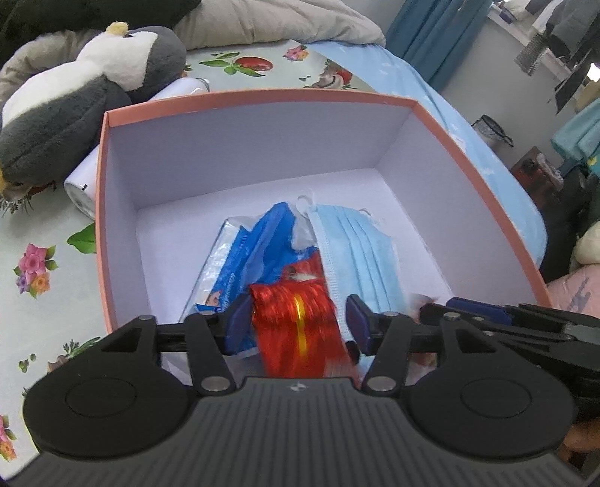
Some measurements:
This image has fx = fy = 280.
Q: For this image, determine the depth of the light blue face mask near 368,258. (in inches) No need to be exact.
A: 10 inches
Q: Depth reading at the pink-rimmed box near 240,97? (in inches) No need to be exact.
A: 8 inches
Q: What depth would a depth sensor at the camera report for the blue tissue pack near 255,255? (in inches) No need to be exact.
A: 8 inches
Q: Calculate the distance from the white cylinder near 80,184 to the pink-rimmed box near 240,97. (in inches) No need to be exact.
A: 6 inches
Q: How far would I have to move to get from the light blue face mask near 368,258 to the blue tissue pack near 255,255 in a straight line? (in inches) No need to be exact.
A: 4 inches
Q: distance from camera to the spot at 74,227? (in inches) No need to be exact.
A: 8 inches
